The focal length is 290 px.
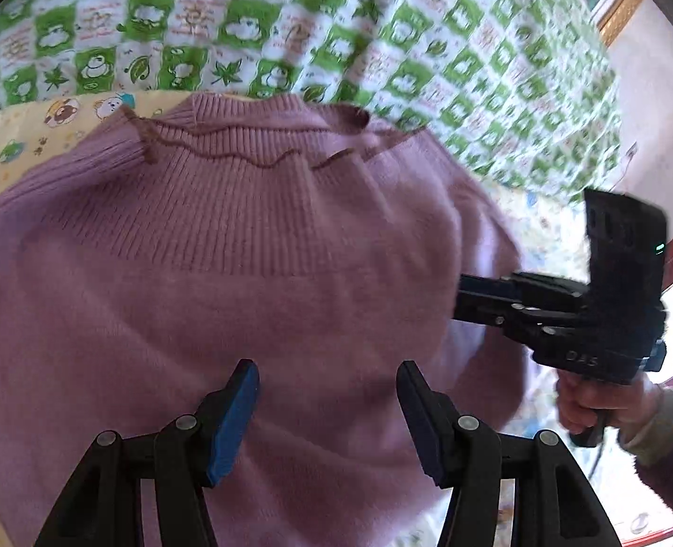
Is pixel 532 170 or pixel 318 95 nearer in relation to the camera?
pixel 318 95

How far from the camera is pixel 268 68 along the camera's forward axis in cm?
21.0

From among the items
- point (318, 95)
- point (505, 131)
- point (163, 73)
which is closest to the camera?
point (163, 73)

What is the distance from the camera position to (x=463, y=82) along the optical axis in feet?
0.87

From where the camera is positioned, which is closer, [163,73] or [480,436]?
[480,436]

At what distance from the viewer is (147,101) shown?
0.17 m

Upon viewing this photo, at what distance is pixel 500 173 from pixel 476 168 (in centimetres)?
6.2

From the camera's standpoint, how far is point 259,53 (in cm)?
19.3

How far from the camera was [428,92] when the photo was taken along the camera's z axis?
0.27m

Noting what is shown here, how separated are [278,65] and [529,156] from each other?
435 millimetres

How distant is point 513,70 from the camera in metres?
0.25

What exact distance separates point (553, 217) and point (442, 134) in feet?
1.26

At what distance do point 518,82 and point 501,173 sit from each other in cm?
17.8

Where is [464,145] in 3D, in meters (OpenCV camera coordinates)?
(0.182, -0.184, 0.357)

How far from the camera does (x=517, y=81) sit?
0.27m

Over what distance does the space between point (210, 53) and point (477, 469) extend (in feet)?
1.00

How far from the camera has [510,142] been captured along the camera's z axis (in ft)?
1.21

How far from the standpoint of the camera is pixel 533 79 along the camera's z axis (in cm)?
26.6

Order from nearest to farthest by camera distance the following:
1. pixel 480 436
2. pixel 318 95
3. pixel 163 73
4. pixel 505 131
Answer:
pixel 480 436 → pixel 163 73 → pixel 318 95 → pixel 505 131

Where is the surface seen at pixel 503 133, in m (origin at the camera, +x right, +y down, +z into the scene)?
(0.253, -0.214, 0.350)

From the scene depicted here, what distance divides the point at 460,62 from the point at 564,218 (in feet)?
1.68

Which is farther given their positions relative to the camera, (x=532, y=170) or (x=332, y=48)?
(x=532, y=170)

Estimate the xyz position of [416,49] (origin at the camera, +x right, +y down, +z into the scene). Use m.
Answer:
(0.081, -0.226, 0.219)
